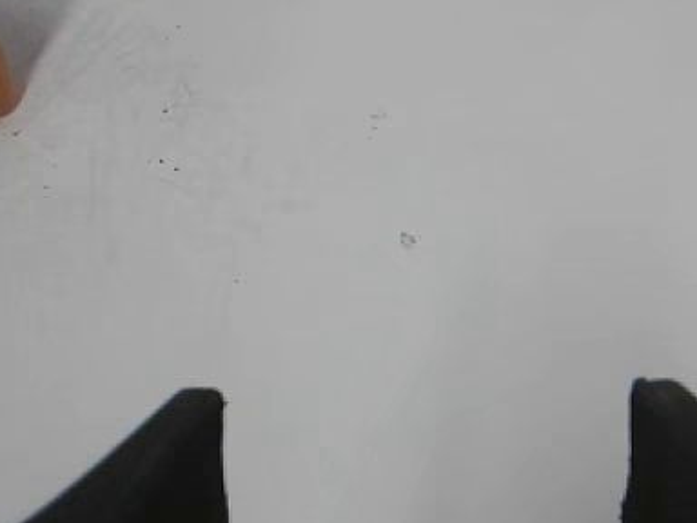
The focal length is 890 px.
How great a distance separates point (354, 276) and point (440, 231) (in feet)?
0.154

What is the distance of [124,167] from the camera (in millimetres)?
455

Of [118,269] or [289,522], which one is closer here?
[289,522]

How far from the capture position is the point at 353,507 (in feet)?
1.114

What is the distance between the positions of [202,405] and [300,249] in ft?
1.000

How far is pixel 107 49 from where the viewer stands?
510mm

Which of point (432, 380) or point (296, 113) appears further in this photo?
point (296, 113)

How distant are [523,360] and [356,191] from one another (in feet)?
0.398

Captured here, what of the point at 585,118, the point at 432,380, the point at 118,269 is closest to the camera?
the point at 432,380

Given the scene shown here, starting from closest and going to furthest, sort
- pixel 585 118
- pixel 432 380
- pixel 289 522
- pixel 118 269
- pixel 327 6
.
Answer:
pixel 289 522 → pixel 432 380 → pixel 118 269 → pixel 585 118 → pixel 327 6

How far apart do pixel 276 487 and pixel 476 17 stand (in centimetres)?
29.7

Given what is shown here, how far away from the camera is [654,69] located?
47.4cm

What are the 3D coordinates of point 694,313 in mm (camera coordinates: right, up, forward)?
(152, -23, 380)

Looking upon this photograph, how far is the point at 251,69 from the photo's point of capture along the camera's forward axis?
1.620ft

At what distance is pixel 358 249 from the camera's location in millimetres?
413

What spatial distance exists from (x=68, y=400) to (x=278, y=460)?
0.301 ft

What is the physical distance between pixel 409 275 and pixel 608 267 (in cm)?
9.1

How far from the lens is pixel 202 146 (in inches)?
18.12

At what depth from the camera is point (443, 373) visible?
1.218 ft

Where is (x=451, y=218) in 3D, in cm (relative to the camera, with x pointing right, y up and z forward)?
(4.9, 2.0, 42.0)

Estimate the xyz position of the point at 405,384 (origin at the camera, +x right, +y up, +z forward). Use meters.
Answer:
(0.024, -0.051, 0.369)

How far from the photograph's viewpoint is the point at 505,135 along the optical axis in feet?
1.482

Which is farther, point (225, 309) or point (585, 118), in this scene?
point (585, 118)
